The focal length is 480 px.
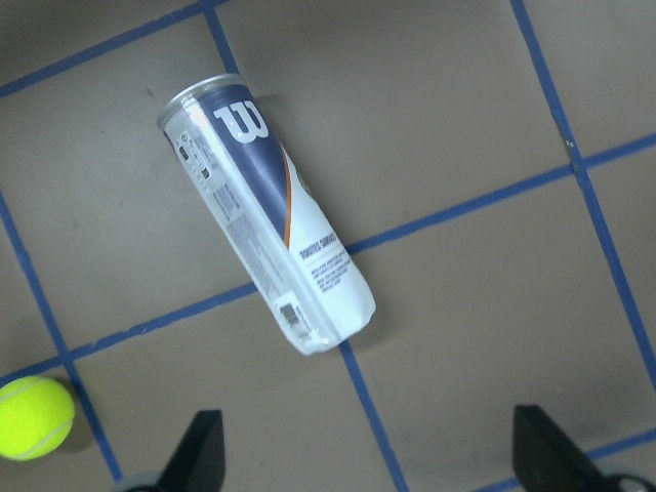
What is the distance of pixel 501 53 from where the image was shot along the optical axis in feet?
1.288

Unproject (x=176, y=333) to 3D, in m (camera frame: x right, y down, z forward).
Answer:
(-0.134, 0.076, 0.419)

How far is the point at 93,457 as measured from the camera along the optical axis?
42.9 cm

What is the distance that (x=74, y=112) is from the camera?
41.1 centimetres

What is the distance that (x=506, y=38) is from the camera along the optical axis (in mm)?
392

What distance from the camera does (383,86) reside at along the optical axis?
399 millimetres

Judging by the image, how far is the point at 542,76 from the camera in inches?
15.43

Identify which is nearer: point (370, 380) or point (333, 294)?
point (333, 294)

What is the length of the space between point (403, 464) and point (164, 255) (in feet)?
0.912

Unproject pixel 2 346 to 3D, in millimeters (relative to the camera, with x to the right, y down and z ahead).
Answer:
(-294, 89, 426)

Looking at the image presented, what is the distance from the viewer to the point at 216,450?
0.450ft

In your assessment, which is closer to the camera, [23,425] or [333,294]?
[333,294]

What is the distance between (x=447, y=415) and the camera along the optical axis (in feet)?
1.355

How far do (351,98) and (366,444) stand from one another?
0.980 ft

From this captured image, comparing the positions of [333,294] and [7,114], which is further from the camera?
[7,114]

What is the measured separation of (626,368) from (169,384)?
396 millimetres

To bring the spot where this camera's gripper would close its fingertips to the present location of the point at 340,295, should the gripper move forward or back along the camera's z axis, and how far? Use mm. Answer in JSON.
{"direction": "forward", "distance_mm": 180}

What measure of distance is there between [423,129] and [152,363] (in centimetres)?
31.1

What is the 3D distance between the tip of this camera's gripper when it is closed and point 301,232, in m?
0.194

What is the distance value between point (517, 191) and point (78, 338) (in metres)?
0.403

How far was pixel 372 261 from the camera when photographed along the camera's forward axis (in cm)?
40.8

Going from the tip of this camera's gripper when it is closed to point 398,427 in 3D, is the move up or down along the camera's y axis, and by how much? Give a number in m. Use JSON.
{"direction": "down", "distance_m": 0.100}

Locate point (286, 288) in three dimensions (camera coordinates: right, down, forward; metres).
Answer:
(-0.031, 0.029, 0.341)

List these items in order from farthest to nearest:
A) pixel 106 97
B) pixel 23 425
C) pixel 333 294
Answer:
pixel 106 97 > pixel 23 425 > pixel 333 294

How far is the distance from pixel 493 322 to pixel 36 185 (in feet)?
1.360

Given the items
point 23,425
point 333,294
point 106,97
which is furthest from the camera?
point 106,97

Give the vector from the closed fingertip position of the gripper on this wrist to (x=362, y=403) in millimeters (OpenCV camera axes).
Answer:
(17, 78, 255)
